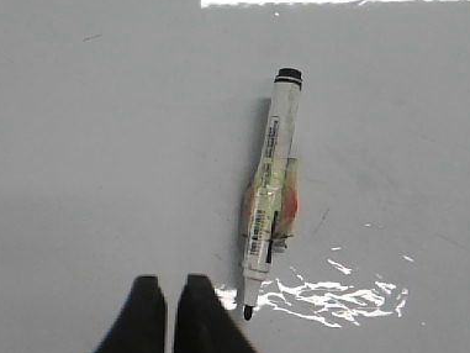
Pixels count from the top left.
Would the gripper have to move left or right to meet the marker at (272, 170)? right
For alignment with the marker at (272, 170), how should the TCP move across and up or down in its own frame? 0.06 m right, 0.05 m down
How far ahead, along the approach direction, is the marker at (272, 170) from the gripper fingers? ~0.20 m
